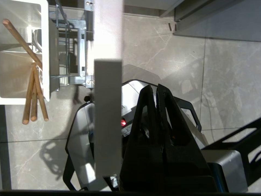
Operator: Not the pixel distance, the real one: how far is the surface at (69, 171) from the white utensil cup located at (17, 51)? No need to be exact.
Robot: That's roughly 54cm.
Operator: Say the depth of the white utensil cup located at (17, 51). No need to be exact.
Robot: The depth is 32cm.
Operator: If you stretched a string from the surface at (26, 67) straight to the surface at (4, 95), how long would it be? No need to be exact.
Robot: Estimated: 7cm.
Operator: distance camera the surface at (20, 71)
No need to be exact.
Robot: That's 33cm.
Operator: How far would I have to move to get from the surface at (11, 57) to the surface at (20, 71) in a straight line? No need to be exact.
Robot: Approximately 3cm.
Operator: the depth at the surface at (4, 95)? No need to be exact.
Robot: The camera is 30cm from the surface at (4, 95).
Operator: How much distance separates the camera from the surface at (11, 57)? No need to be exact.
Robot: Estimated at 31cm.
Operator: I'd like the distance from the camera to the surface at (13, 74). No need to be exact.
Robot: Looks like 32cm.
